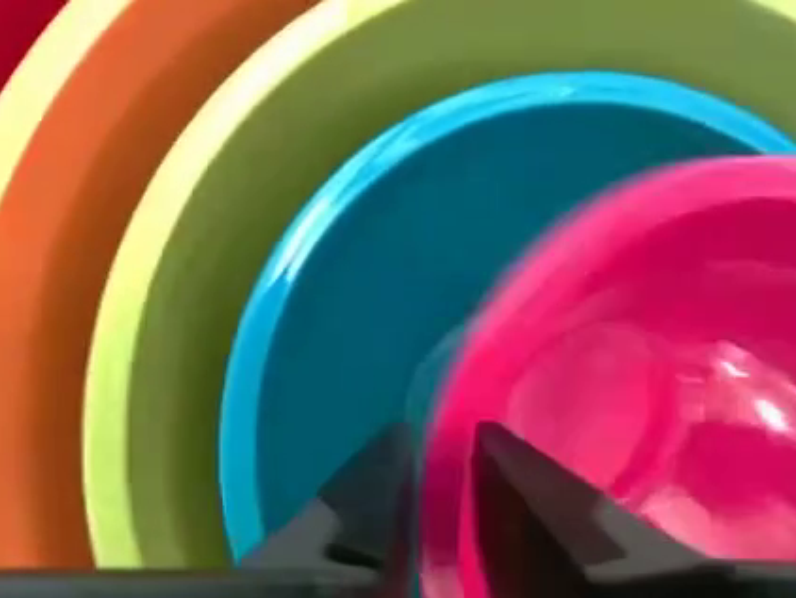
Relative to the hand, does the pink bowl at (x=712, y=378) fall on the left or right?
right
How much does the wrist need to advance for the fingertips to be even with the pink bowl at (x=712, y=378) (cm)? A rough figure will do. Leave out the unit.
2
